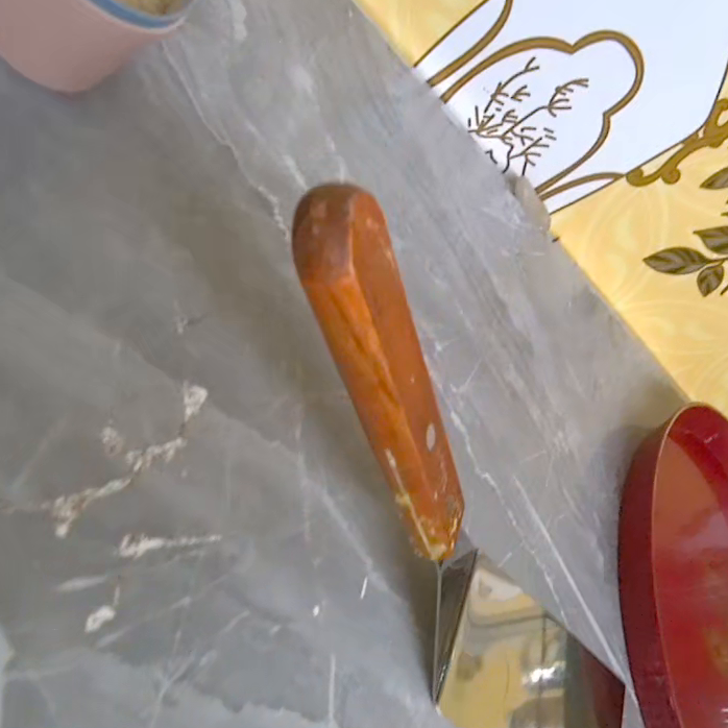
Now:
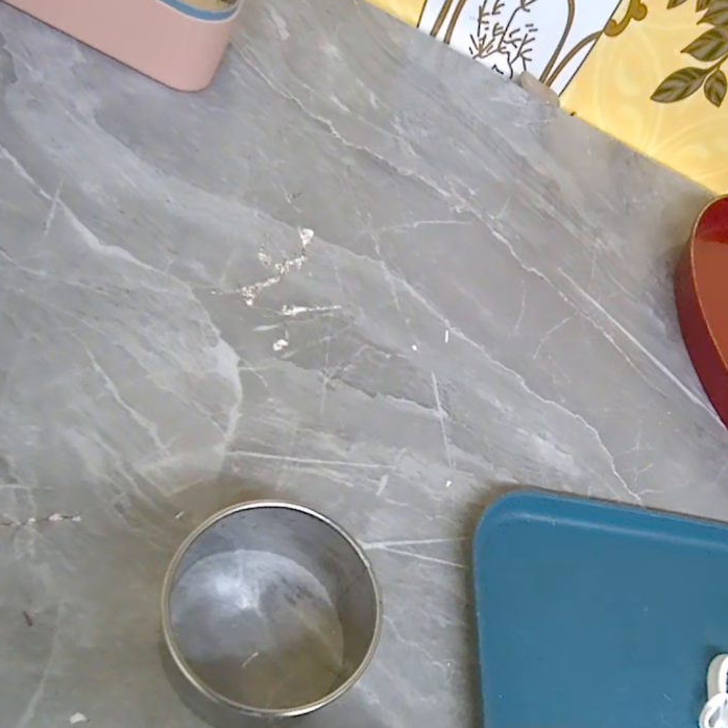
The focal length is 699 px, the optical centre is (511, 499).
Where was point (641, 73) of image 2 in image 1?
[645, 232]
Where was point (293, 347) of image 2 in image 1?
[123, 623]
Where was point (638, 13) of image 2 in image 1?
[669, 176]
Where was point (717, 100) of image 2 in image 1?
[705, 290]
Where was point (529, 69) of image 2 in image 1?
[528, 174]
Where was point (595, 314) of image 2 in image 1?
[539, 544]
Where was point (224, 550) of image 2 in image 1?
out of view
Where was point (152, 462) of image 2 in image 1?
out of view
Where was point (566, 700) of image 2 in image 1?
out of view
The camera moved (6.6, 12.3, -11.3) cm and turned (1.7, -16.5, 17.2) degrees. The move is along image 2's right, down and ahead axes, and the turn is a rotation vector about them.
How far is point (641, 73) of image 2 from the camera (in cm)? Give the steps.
Match in image 1: (645, 232)
Lens distortion: small, but non-square pixels can throw off triangulation
Estimated depth ≈ 55.7 cm
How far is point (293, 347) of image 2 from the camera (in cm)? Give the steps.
Match in image 1: (123, 623)
Lens distortion: small, but non-square pixels can throw off triangulation
Estimated depth ≈ 31.9 cm
